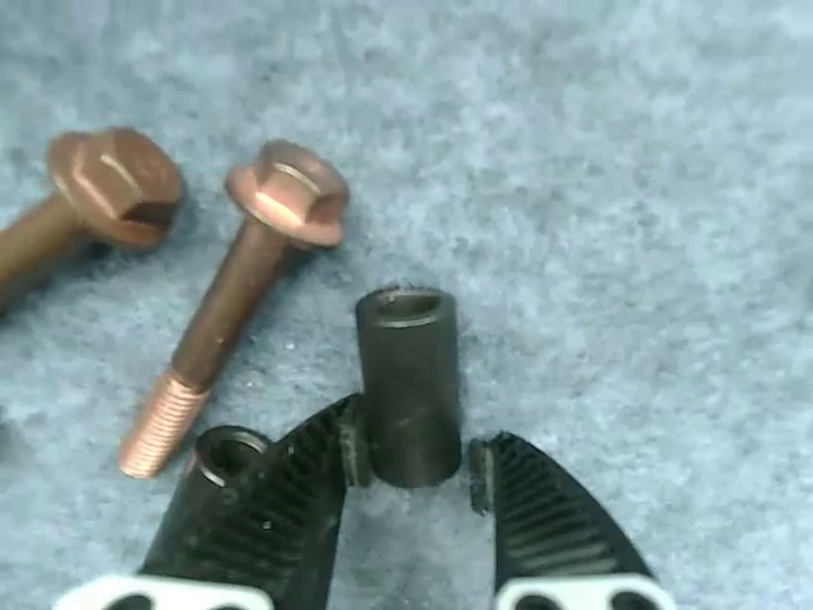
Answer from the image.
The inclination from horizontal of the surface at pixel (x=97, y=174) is 12°.
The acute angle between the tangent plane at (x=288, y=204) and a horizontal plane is 20°.
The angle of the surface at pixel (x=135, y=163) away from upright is 15°.
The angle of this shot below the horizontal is 67°.
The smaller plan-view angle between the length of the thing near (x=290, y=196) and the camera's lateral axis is 61°.
